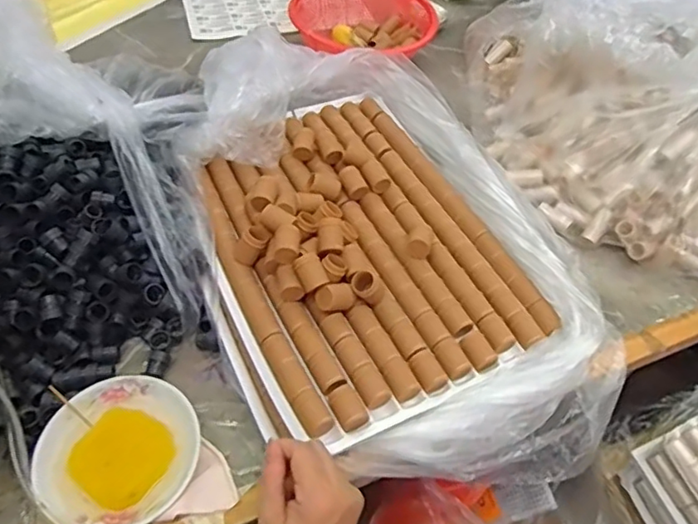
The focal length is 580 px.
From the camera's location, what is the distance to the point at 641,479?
72.2cm

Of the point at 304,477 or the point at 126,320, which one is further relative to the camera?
the point at 126,320

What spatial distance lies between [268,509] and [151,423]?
13.9 centimetres

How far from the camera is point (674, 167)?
27.55 inches

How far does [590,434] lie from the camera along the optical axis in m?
0.559

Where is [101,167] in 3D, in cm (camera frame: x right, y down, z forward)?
(-26.9, -10.3, 61.8)

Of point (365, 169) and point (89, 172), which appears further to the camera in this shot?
point (365, 169)

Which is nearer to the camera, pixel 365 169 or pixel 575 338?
pixel 575 338

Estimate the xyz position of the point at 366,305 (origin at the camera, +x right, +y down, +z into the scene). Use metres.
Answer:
(0.018, 0.043, 0.585)

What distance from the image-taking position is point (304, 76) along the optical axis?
28.97 inches

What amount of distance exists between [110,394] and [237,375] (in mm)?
116

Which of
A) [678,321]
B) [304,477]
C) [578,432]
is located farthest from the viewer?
[678,321]

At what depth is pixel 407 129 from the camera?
781mm

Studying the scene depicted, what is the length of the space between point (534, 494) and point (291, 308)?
427 mm

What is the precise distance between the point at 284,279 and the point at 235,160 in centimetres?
17.4

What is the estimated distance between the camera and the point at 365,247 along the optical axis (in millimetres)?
630

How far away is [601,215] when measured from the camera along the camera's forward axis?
0.714 m

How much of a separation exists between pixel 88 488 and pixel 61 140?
14.29 inches

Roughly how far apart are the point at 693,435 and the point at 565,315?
0.789 feet

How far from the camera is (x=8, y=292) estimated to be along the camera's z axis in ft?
1.790

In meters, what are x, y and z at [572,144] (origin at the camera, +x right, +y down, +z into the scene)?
(0.286, -0.152, 0.734)

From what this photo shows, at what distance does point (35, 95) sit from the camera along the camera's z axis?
23.29 inches

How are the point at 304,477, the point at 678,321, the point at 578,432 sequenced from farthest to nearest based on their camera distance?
the point at 678,321, the point at 578,432, the point at 304,477
